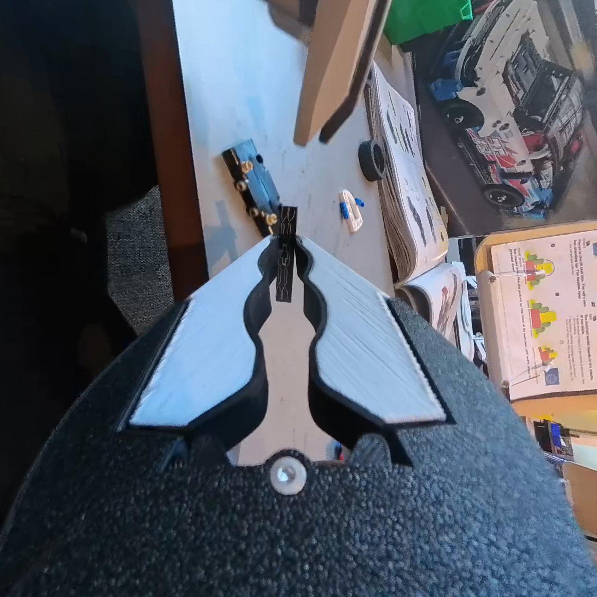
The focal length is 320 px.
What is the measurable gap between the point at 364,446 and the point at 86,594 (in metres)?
0.044

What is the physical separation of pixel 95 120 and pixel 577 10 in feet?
2.017

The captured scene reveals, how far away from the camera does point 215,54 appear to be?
0.166m

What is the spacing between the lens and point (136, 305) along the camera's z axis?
31.54 inches

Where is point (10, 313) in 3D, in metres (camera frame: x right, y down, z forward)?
(-0.150, 0.007, 0.163)

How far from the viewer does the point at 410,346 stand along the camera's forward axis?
0.273ft

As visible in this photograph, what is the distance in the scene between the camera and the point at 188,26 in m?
0.151

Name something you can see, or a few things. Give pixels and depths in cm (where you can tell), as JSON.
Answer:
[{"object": "tyre", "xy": [373, 160], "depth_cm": 31.3}, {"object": "thin black patterned strip", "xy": [286, 271]}, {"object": "printed sheet", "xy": [588, 303], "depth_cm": 57.0}]

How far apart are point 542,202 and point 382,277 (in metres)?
0.309

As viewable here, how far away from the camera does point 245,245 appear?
179 mm

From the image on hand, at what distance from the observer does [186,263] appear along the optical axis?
6.48 inches

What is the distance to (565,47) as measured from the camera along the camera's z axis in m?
0.420

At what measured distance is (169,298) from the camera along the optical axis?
0.877 metres

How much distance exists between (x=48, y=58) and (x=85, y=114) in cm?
3.2

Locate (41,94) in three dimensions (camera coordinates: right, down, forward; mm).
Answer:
(-152, -121, 173)
